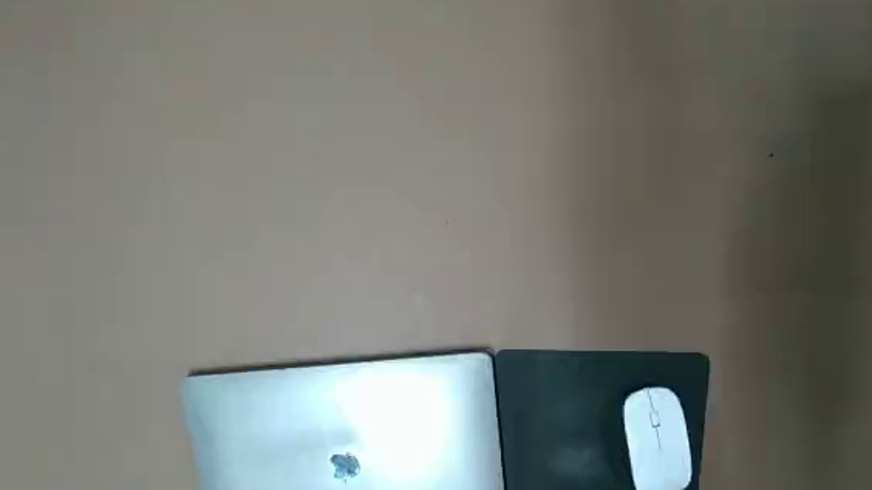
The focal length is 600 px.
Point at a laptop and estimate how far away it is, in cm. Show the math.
Position in the image: (373, 455)
Endpoints: (200, 476), (500, 451)
Size in the image = √((500 − 200)² + (476 − 451)²) = 301 px
Real size ≈ 30.7 cm
Distance = focal length × real size / size in the image = 600 × 30.7 / 301 = 61.2 cm
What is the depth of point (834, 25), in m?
0.521
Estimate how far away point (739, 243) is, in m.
0.560
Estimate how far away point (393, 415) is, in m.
0.587
